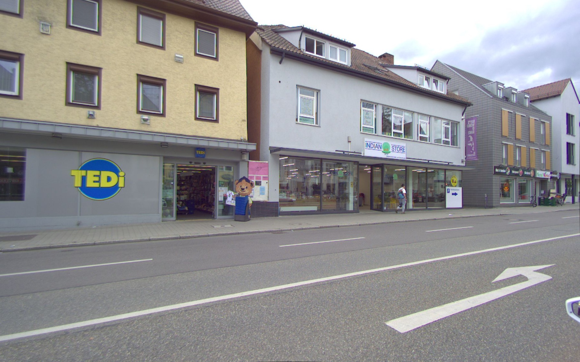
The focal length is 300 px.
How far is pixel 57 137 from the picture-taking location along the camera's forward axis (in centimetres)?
1042

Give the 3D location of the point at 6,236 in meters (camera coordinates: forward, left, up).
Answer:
(8.50, 8.18, -1.48)

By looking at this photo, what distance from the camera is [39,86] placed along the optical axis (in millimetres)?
10297

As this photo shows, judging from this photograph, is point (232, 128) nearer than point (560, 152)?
Yes

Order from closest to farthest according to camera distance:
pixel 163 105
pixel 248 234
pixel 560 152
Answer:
1. pixel 248 234
2. pixel 163 105
3. pixel 560 152

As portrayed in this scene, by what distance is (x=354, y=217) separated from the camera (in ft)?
47.1

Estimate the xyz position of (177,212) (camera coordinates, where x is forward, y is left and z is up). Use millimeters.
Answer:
(15117, 5848, -1453)

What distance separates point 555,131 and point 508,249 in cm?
3581

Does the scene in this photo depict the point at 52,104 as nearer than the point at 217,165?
Yes

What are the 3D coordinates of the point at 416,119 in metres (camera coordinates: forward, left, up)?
(20.76, -8.66, 4.31)

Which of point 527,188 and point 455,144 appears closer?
point 455,144

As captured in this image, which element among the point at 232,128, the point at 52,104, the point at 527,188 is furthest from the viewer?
the point at 527,188

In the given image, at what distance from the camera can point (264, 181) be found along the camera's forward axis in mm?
14564

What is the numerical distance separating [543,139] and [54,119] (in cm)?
3946

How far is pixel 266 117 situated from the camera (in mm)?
14727

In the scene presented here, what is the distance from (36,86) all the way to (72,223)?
474cm

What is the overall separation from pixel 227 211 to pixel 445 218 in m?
10.6

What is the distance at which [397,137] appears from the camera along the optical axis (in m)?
19.5

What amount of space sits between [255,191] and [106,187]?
6.07 meters

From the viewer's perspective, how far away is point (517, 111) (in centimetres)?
2754

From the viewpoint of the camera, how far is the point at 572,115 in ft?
114

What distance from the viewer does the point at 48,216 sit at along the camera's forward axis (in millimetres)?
10281

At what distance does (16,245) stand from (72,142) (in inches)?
175
